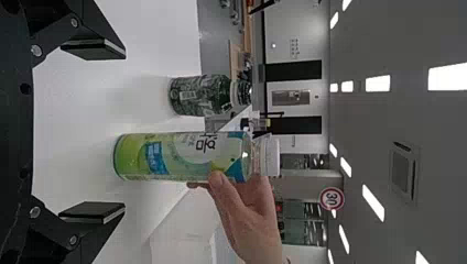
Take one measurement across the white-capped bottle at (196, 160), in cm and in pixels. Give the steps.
Physical size: about 5.4 cm
Edges: (196, 132), (196, 180)
Size in the image = 180 - 132 = 48 px
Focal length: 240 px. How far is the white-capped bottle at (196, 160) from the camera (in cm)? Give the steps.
Distance from the camera = focal length * physical size / size in the image = 240 * 5.4 / 48 = 27.0 cm
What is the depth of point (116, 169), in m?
0.28
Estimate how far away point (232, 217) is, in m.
0.26
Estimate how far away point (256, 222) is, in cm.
25.7
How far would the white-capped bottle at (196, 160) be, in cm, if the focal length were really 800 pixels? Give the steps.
Distance from the camera = focal length * physical size / size in the image = 800 * 5.4 / 48 = 90.0 cm
